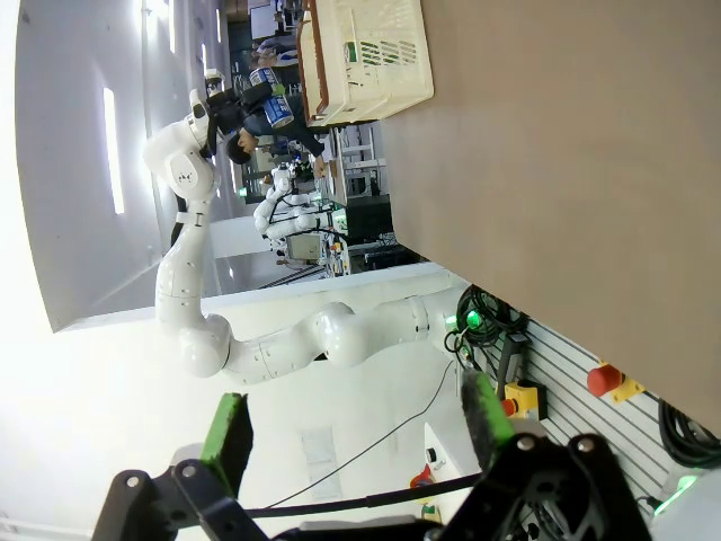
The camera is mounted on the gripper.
Camera distance of the basket located at <376, 51> in m? Number only.
=> 0.64
Compare the depth of the spot at pixel <259, 472> and the spot at pixel <631, 435>; which is closer to the camera?
=> spot at pixel <631, 435>
The spot at pixel <669, 468>: less than 0.16m from camera? Write 1 for yes and 0 for no.
=> 0
Depth reading at the spot at pixel <372, 416> in m? Number only.
=> 2.10
Checking: how far is the basket located at <376, 51> from the spot at pixel <372, 416> in m? Number only.
=> 1.86
